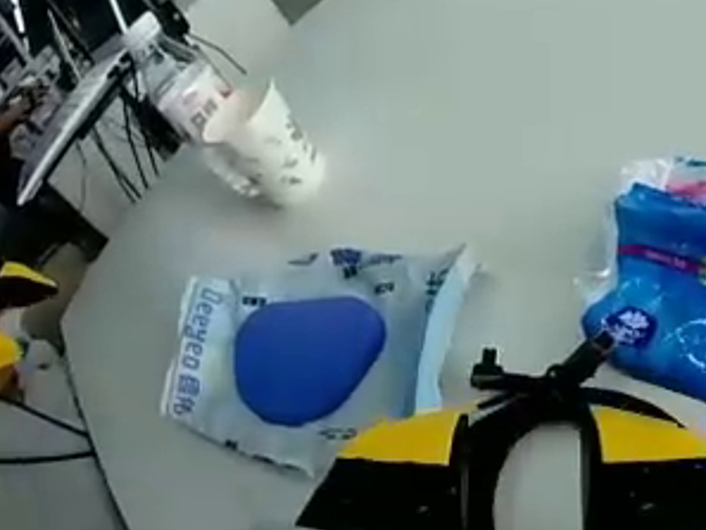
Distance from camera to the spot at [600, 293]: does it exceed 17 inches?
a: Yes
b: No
b

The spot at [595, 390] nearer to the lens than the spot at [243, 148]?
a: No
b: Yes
b

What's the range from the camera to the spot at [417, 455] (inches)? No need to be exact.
4 inches

